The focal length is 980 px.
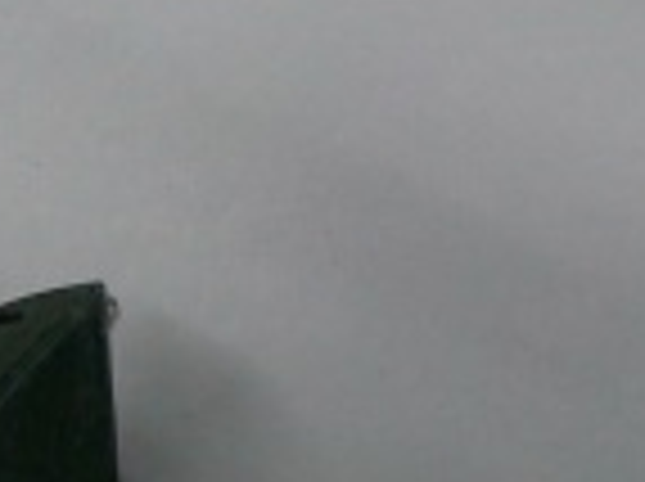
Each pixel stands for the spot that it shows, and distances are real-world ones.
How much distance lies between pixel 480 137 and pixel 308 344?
0.114 ft

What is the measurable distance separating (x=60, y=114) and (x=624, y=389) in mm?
77

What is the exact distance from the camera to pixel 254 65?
0.427 ft

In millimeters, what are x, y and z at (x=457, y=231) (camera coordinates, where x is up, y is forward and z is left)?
(1, 115, -16)

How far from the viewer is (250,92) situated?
128 millimetres

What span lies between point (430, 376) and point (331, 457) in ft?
0.05

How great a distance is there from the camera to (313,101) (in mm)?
126

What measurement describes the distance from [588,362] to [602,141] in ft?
0.10

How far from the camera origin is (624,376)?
0.10 meters

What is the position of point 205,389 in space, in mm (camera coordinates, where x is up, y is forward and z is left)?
(-16, 107, 12)

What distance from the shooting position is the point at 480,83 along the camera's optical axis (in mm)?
126

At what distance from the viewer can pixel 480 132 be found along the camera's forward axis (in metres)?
0.12

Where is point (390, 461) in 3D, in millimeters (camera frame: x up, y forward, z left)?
(-23, 101, -7)

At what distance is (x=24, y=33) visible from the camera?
0.445ft

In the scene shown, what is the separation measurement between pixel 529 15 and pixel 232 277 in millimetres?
55

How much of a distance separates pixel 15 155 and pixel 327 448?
55 millimetres

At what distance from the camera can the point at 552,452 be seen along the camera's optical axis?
10.0cm

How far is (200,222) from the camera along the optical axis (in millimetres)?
118
